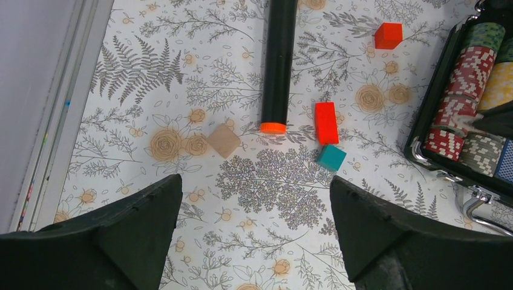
The sideways correction needed to align the end effector with the teal block near (332, 156) is 9.2 cm to the right.
The tan block near (223, 140) lies at roughly 31.8 cm from the camera.
The red block near (326, 129) sits 20.4 cm from the gripper's fingertips.
